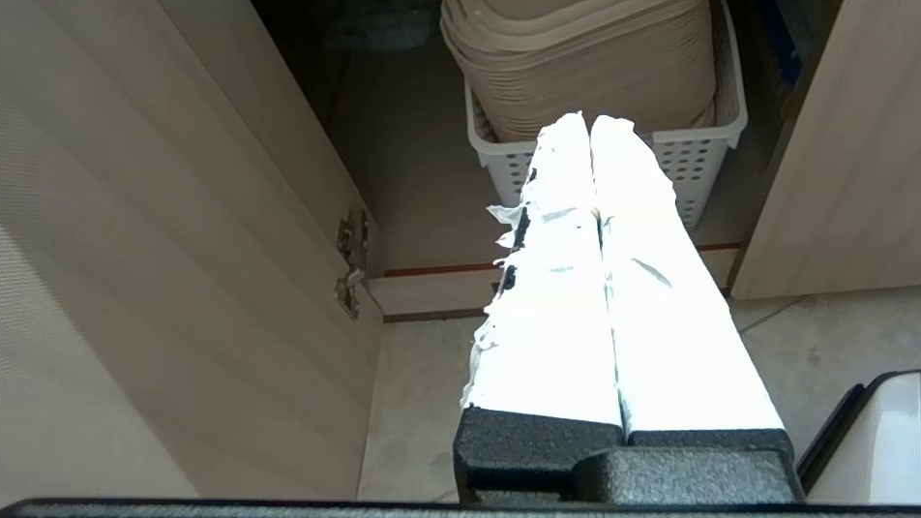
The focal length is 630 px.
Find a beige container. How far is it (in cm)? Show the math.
Position in the image: (576, 11)
Edges: (442, 30), (709, 11)
Apparent size = √((709 − 442)² + (30 − 11)²) = 268 px
Physical size ≈ 23.3 cm
Distance = focal length × physical size ÷ apparent size = 630 × 23.3 ÷ 268 = 54.8 cm
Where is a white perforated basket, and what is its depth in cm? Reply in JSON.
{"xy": [692, 148], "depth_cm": 59.7}
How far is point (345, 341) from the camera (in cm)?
63.3
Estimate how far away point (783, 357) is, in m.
0.729
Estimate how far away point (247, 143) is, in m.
0.473
